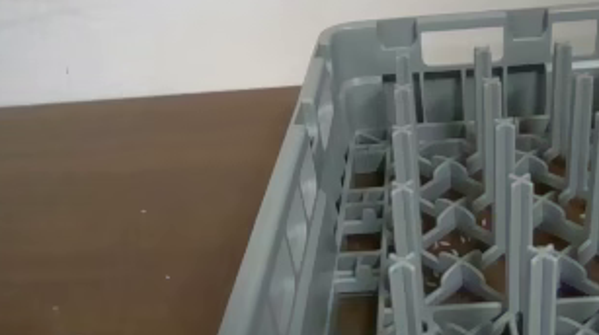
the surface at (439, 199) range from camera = 0.392m
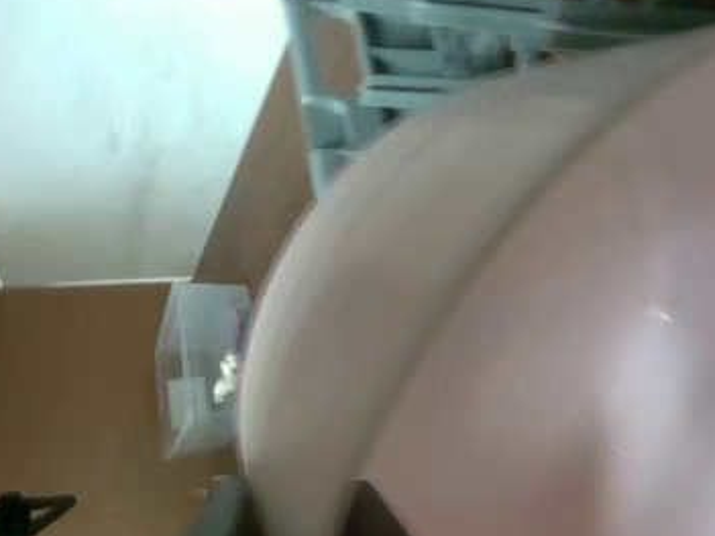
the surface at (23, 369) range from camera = 1.134m
